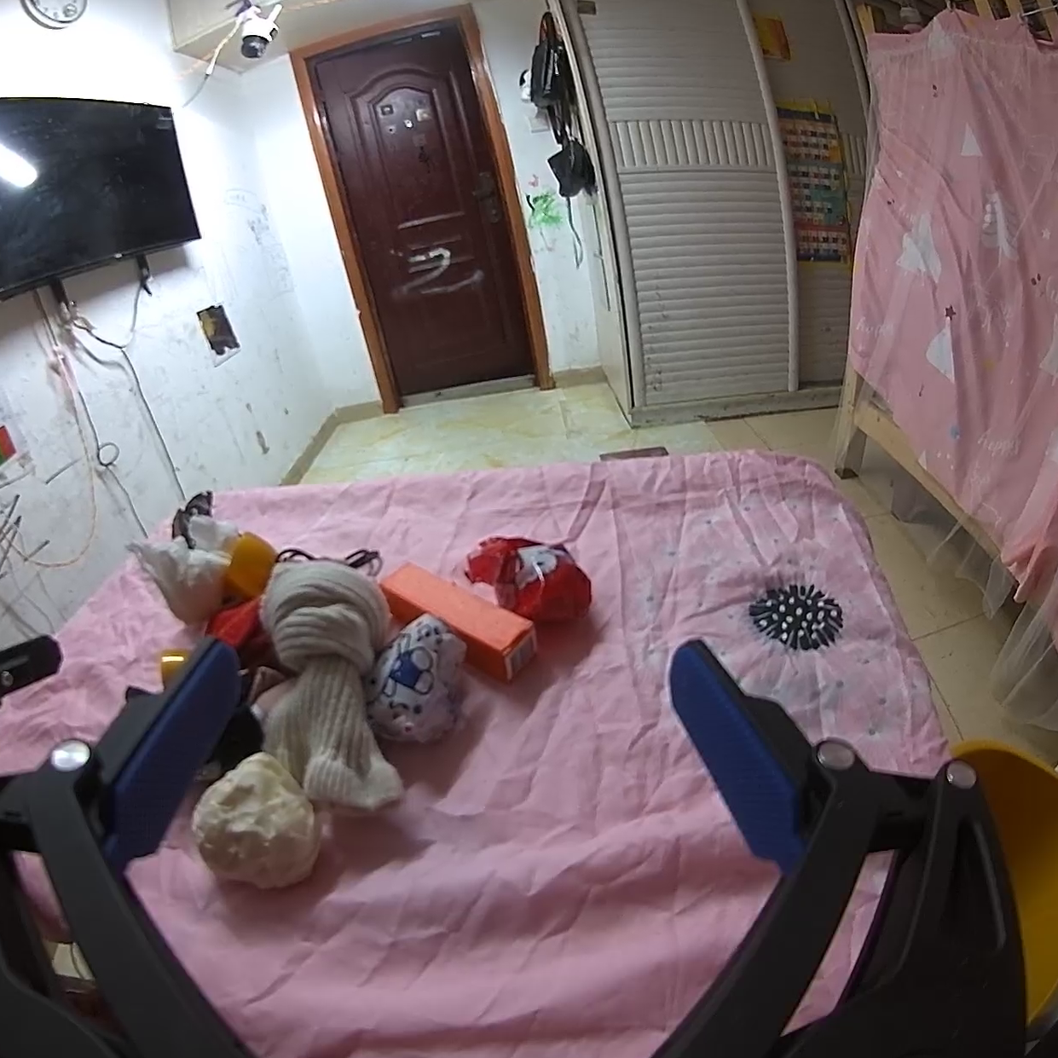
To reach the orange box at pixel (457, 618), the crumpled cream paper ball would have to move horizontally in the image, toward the right.
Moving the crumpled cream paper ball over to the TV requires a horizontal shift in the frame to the left.
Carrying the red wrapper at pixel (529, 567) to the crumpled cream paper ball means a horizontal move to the left in the frame.
